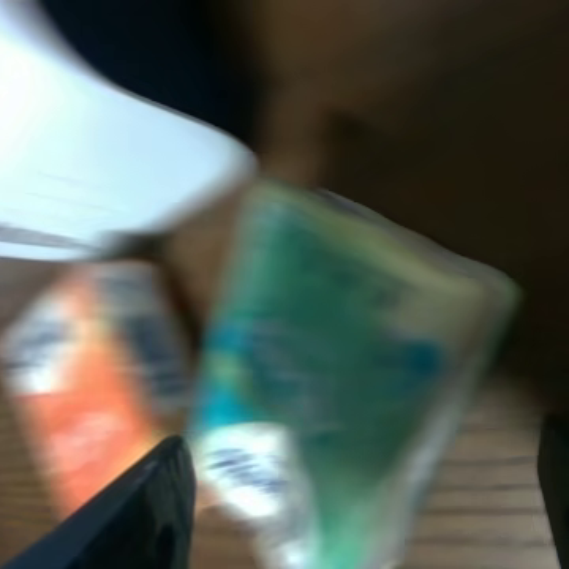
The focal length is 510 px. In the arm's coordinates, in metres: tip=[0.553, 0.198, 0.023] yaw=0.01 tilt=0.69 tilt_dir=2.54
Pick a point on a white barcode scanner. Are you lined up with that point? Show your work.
White barcode scanner: at (49, 116)
Where the gripper would land if lowered straight down: (352, 468)
Offset right in the picture ≈ -0.053 m
Offset up in the picture ≈ 0.067 m
Picture right, in the arm's axes = (cos(yaw), sin(yaw)) = (cos(0.01), sin(0.01)) = (1.000, 0.010)
Picture up, in the arm's axes = (-sin(yaw), cos(yaw)) = (-0.010, 1.000)
Move = offset right · picture right + offset up · picture up = -0.053 · (1.000, 0.010) + 0.067 · (-0.010, 1.000) = (-0.054, 0.066) m
New position = tip + move = (0.553, 0.198) + (-0.054, 0.066) = (0.499, 0.264) m
Distance to move = √((-0.054)² + 0.066²) = 0.085 m
Lined up (within 0.02 m)? 0.085 ≥ 0.02, so no
